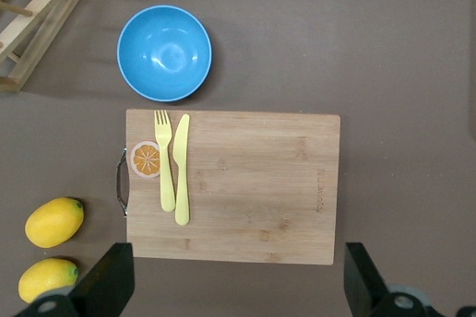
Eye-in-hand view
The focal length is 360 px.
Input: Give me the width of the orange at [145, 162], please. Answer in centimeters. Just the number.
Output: 4.6
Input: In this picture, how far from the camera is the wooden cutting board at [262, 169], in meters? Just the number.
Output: 0.555
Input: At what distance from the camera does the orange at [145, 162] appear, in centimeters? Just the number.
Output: 55.5
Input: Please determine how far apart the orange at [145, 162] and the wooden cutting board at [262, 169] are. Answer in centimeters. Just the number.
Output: 18.3
